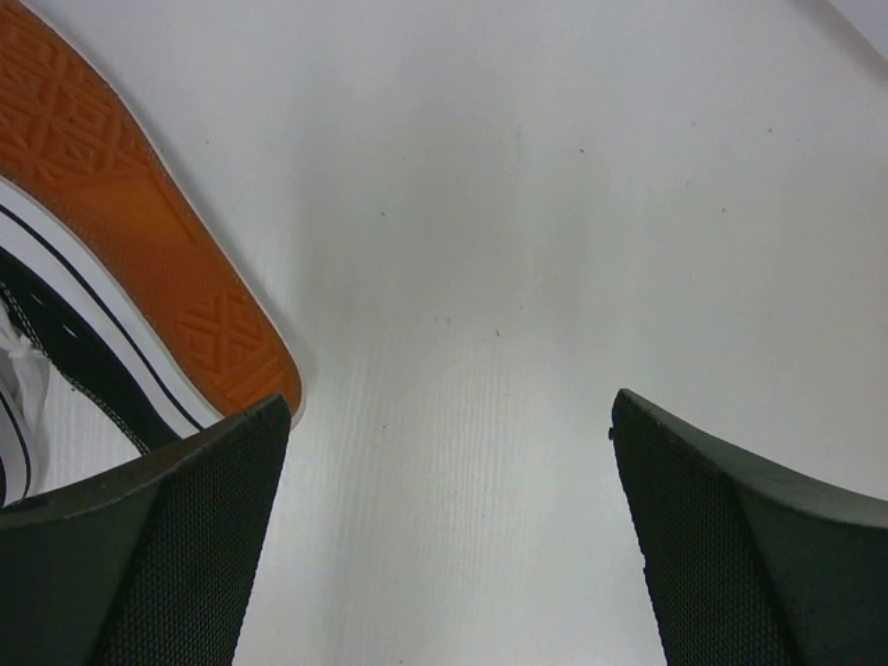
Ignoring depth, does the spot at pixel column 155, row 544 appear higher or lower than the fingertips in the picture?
lower
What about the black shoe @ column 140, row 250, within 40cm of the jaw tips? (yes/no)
yes
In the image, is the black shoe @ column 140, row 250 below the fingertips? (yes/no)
no
